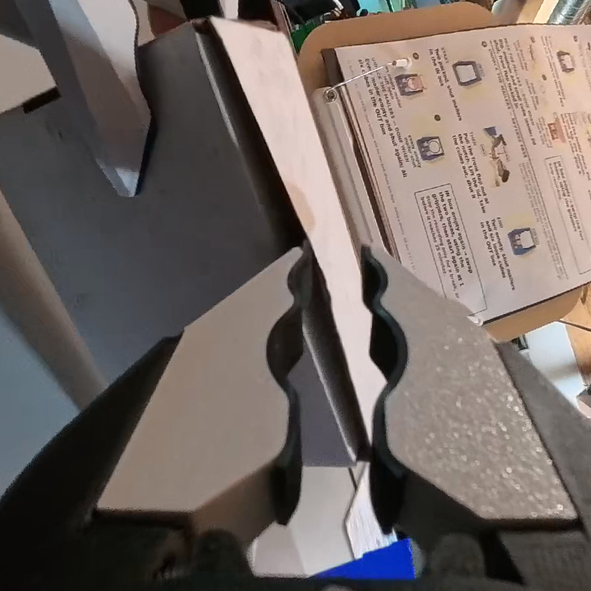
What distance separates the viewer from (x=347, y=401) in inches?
6.34

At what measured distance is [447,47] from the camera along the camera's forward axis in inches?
18.00

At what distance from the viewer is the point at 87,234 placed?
17.5 cm

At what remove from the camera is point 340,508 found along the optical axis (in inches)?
22.01

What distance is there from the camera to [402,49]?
446 mm

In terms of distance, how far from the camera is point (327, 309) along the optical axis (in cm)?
15.2

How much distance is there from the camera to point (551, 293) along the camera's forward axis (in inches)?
17.96

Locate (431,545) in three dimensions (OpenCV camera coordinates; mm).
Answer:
(22, 38, 72)

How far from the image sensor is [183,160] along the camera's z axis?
0.478ft

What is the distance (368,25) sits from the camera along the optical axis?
1.461ft
